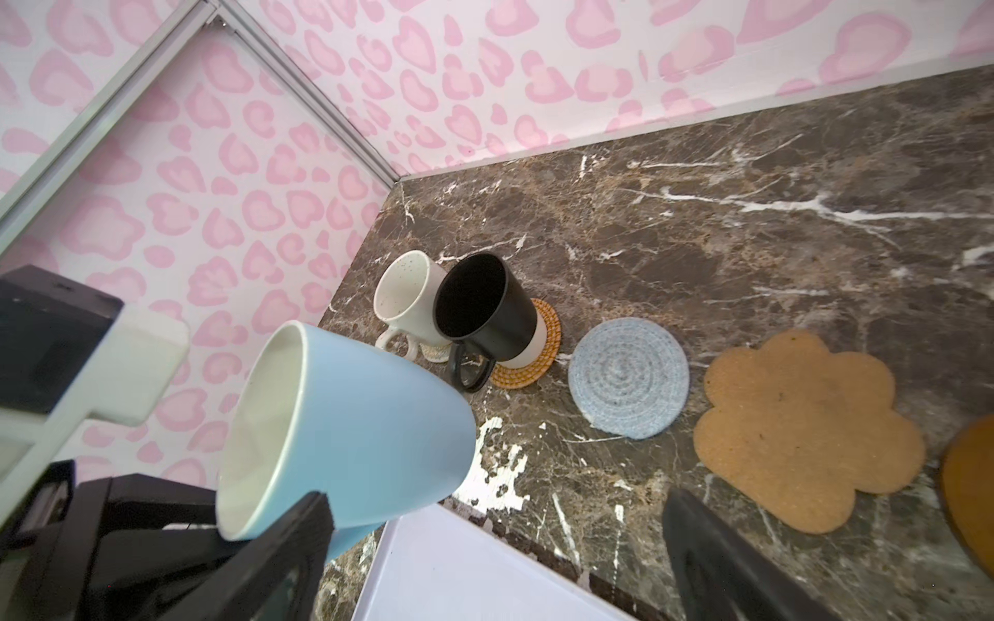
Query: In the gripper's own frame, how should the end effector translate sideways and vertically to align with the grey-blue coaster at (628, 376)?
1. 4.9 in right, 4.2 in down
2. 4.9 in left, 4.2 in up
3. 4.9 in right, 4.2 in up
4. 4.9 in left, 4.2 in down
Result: 1.
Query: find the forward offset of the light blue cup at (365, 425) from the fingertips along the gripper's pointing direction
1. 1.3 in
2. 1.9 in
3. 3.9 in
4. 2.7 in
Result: 2.
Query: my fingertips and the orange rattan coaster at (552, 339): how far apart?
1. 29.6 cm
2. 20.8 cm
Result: 1.
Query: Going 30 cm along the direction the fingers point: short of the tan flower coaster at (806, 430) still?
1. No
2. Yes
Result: 1.
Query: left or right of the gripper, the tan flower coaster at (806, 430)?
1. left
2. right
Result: 2.
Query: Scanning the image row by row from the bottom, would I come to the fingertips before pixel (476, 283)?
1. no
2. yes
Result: 2.
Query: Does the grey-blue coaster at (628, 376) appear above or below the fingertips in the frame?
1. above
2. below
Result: 1.
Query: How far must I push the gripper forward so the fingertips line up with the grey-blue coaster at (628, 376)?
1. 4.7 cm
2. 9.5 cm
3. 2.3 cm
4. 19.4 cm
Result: 4.
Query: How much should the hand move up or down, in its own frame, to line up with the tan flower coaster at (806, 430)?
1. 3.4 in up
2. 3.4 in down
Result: 2.
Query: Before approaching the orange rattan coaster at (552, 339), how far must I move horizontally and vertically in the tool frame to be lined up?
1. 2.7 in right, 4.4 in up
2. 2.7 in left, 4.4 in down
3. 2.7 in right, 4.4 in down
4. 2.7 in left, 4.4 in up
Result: 3.
